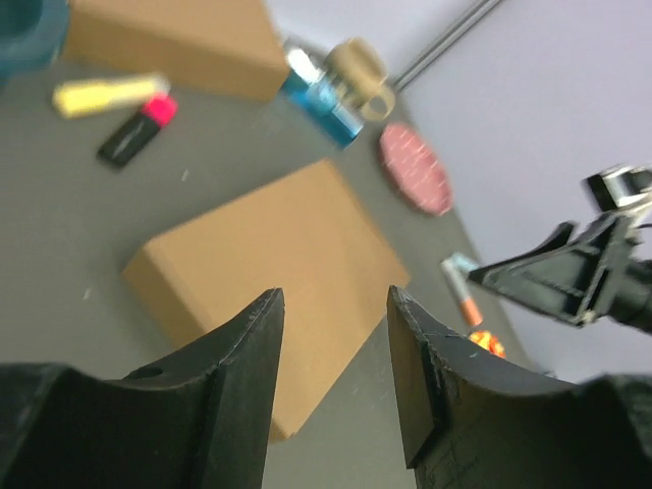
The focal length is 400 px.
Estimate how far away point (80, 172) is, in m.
0.34
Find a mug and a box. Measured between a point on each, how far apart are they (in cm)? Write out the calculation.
Mug: at (357, 71), depth ~ 60.9 cm
Box: at (300, 234), depth ~ 39.6 cm
Difference in the image plane ~ 26.6 cm
Depth difference = 60.9 - 39.6 = 21.3 cm
Distance = sqrt(difference in the image plane**2 + depth difference**2) = sqrt(26.6**2 + 21.3**2) = 34.1 cm
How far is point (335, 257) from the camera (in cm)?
41.7
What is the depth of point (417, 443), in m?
0.09
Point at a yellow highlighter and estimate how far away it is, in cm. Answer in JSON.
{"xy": [85, 97], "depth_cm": 35.8}
